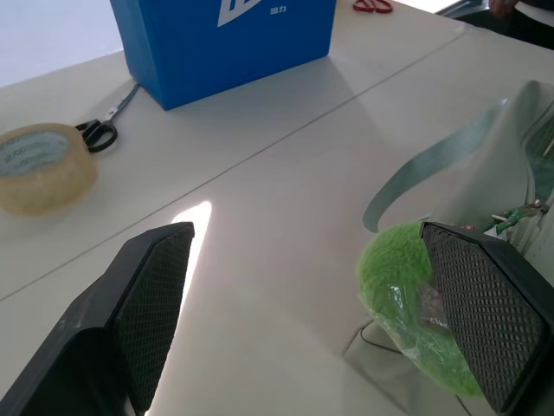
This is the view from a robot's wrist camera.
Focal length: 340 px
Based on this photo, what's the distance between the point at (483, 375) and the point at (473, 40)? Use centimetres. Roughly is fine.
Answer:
They're about 80 cm apart.
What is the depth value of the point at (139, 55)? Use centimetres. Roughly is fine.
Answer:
Somewhere near 45 cm.
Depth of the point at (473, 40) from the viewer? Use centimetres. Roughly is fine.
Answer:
I'd estimate 69 cm.
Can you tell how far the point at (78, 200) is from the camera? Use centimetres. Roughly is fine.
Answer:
Looks like 37 cm.
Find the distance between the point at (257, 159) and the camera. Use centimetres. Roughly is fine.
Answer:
Its depth is about 41 cm.
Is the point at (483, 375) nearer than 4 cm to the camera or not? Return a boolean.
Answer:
false
